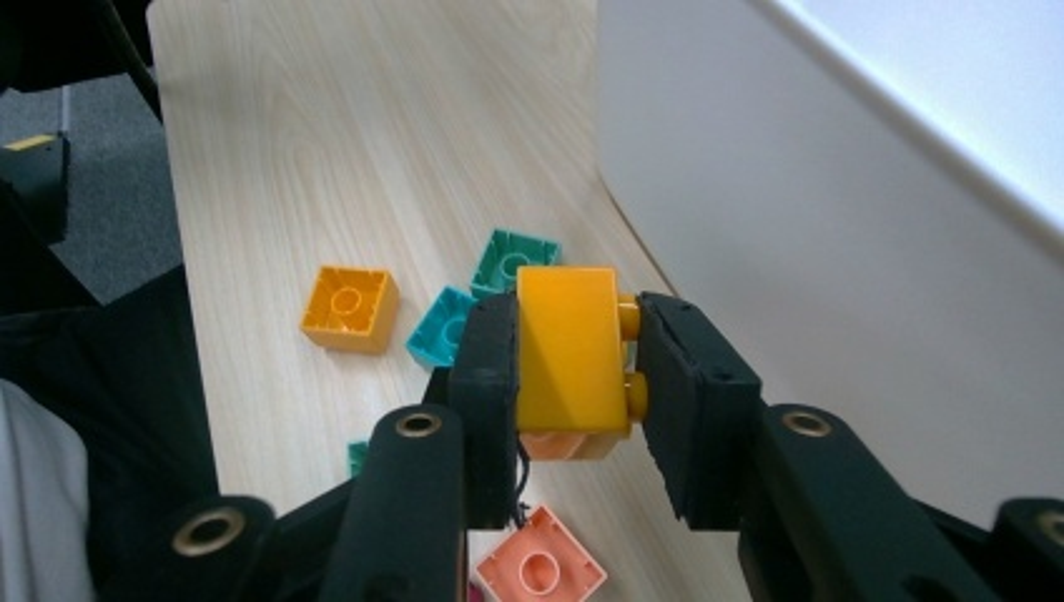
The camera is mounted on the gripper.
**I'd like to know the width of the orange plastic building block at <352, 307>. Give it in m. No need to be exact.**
Approximately 0.04 m

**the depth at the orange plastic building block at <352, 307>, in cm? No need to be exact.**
Approximately 24 cm

